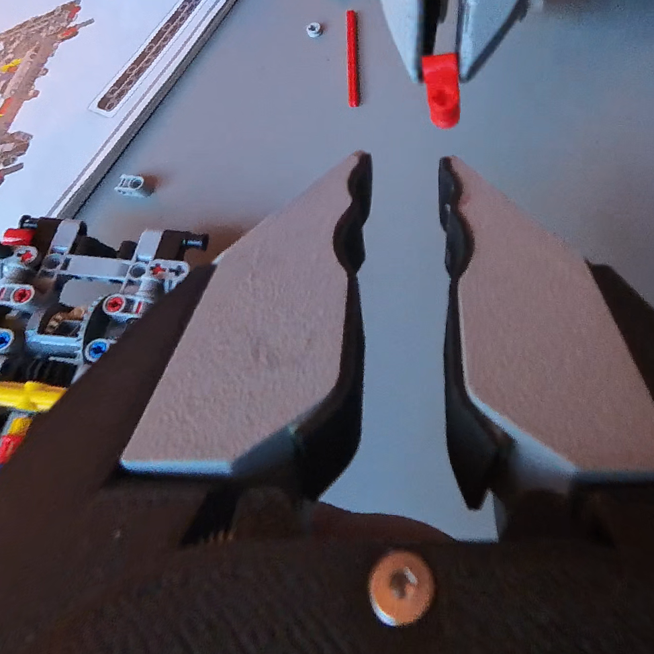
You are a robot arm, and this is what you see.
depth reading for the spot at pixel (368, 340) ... 21.9 cm.
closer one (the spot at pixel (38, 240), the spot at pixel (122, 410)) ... The spot at pixel (122, 410).
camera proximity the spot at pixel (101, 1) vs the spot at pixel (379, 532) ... The spot at pixel (379, 532).
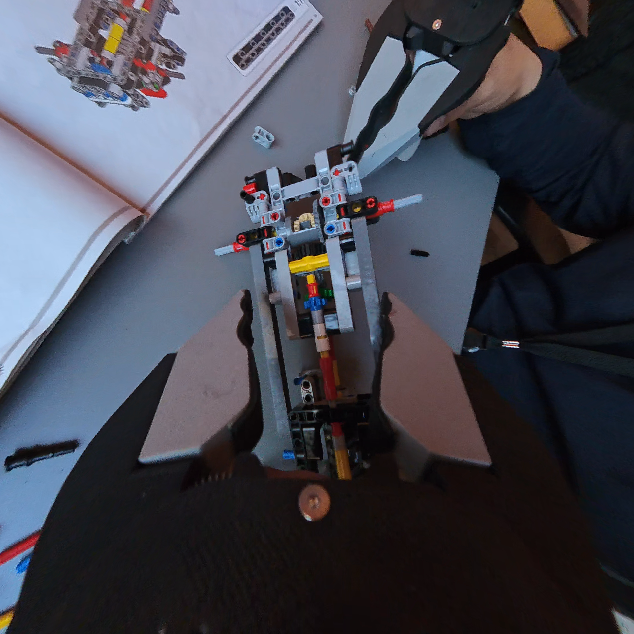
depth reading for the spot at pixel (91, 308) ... 15.0 cm.
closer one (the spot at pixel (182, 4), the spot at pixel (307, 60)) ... The spot at pixel (182, 4).
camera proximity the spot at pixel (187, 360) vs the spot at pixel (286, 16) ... The spot at pixel (187, 360).
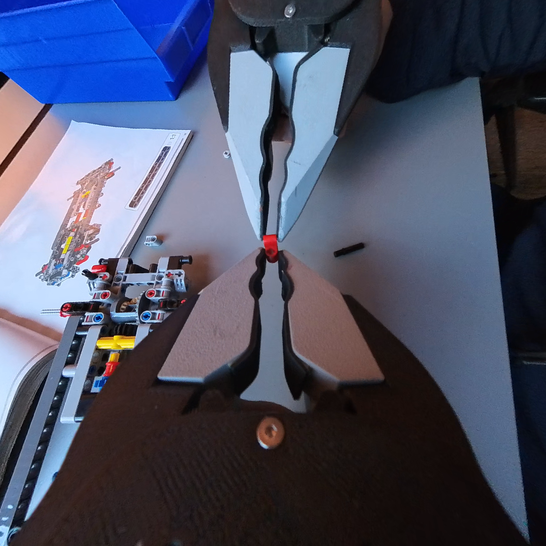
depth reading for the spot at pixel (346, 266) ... 18.1 cm.
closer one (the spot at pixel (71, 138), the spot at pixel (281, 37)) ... The spot at pixel (281, 37).
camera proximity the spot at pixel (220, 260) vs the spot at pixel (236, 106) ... The spot at pixel (236, 106).
